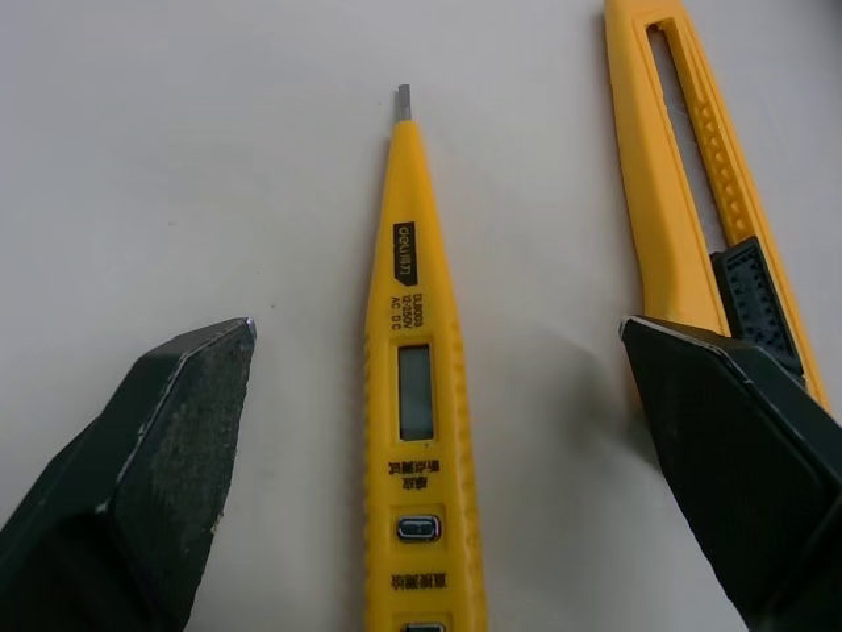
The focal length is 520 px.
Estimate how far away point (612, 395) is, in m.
0.103
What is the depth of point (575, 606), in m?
0.085
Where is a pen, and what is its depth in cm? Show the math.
Location: (415, 396)
Edges: (366, 360), (464, 358)
Span in the image = sqrt((464 - 366)^2 + (360 - 358)^2) = 98 px
True span ≈ 1.8 cm
Distance from the camera = focal length * true span / span in the image = 520 * 1.8 / 98 = 9.6 cm
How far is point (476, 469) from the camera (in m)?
0.094
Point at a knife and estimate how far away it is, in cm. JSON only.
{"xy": [684, 198], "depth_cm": 11.6}
